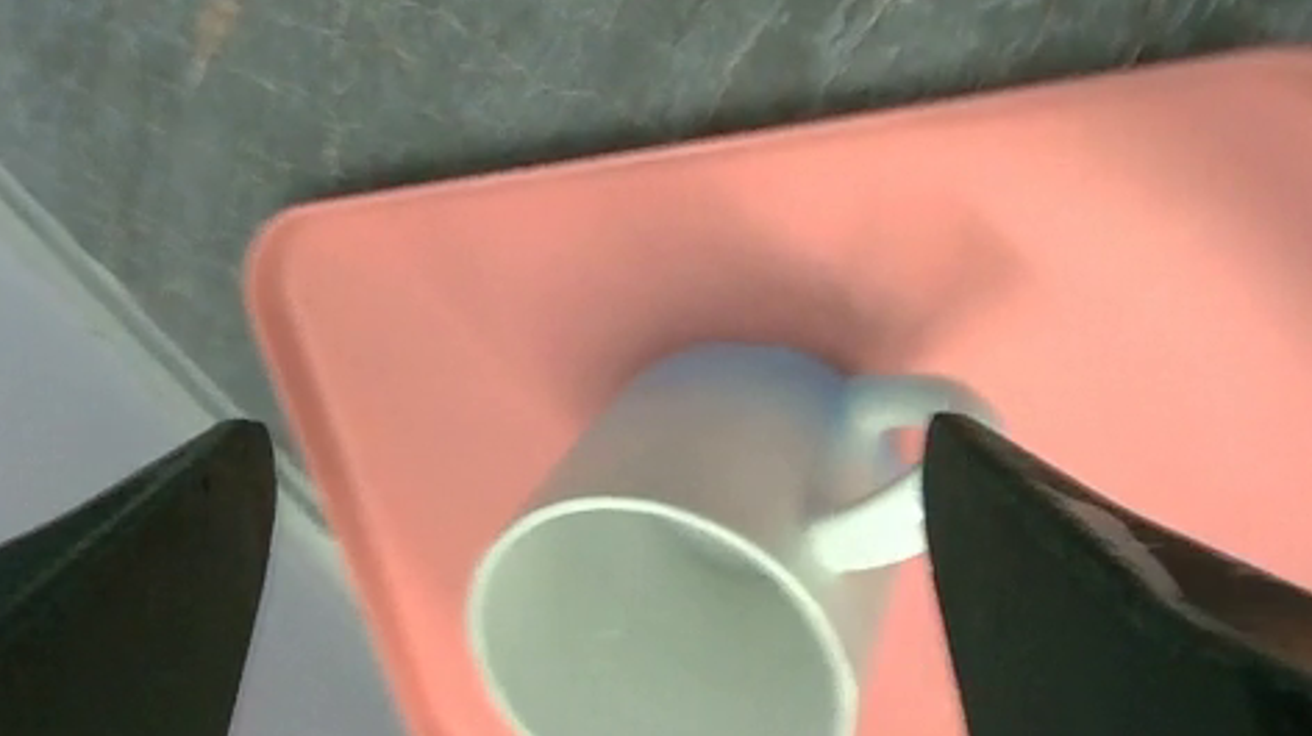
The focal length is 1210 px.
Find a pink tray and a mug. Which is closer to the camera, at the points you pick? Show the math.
Pink tray: at (1149, 245), depth ~ 26.9 cm
Mug: at (682, 584), depth ~ 30.2 cm
Comparison: 26.9 < 30.2
Closer: pink tray
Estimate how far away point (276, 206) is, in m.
0.362
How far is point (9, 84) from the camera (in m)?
0.383
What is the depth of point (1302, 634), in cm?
8.2
